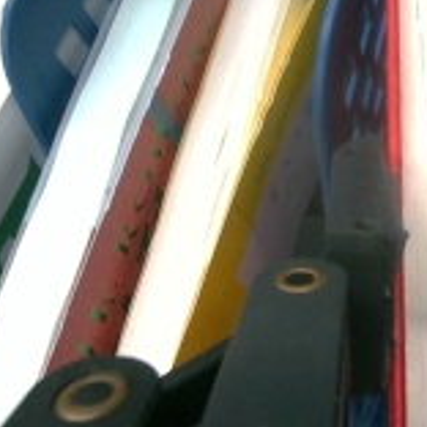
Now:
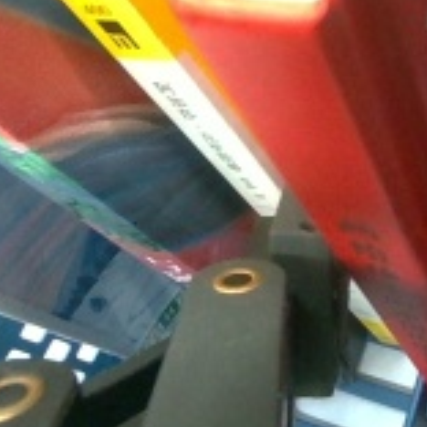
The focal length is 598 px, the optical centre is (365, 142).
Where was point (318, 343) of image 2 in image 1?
on the gripper
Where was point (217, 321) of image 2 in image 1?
on the gripper
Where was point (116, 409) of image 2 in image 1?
on the gripper
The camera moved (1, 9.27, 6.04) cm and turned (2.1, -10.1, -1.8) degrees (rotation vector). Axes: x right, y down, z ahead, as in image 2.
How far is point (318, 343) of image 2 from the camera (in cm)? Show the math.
Match in image 1: it moves with the camera, so can't triangulate
Depth by eye ≈ 7.8 cm
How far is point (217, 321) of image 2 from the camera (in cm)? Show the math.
Match in image 1: it moves with the camera, so can't triangulate
Depth by eye ≈ 6.2 cm
